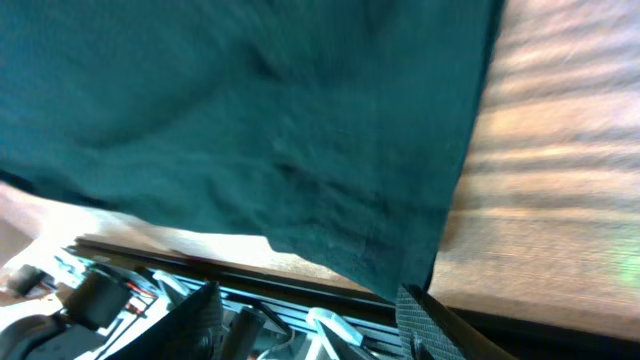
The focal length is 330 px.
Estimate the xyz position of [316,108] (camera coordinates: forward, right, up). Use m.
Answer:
(0.106, 0.000, 0.023)

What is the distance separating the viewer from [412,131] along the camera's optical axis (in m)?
0.098

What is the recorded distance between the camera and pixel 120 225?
33.4cm

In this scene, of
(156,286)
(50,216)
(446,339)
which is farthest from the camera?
(50,216)

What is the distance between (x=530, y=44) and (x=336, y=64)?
0.047 metres

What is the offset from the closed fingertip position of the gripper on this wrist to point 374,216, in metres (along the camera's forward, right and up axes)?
(0.032, 0.023, 0.020)

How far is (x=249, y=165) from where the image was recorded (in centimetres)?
14.5

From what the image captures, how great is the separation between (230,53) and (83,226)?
433mm

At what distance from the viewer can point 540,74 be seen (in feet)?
0.253

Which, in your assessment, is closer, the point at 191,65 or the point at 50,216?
the point at 191,65

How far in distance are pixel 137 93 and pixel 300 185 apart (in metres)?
0.078

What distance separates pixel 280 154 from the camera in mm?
130

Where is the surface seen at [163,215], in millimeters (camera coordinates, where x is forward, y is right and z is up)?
(213, -101, -24)

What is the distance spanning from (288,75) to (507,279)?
126mm

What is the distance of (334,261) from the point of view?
15.1cm

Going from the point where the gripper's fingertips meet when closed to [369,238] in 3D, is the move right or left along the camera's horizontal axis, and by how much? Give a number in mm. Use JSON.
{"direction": "right", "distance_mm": 22}

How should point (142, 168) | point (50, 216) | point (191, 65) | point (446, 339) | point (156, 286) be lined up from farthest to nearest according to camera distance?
point (50, 216), point (156, 286), point (142, 168), point (191, 65), point (446, 339)

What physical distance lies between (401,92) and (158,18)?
8.1 cm

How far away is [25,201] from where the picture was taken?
1.483 feet

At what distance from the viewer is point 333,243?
144 millimetres

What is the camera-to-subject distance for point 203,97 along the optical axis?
0.122m

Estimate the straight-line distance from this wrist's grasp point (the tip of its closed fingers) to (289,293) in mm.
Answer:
154

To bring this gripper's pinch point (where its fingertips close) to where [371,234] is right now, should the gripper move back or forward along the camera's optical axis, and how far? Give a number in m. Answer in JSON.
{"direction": "forward", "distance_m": 0.037}

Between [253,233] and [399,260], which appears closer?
[399,260]

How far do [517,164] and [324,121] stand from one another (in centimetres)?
6.1

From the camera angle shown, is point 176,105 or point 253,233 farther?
point 253,233

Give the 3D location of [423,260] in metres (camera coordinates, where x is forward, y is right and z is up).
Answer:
(0.127, 0.042, -0.032)
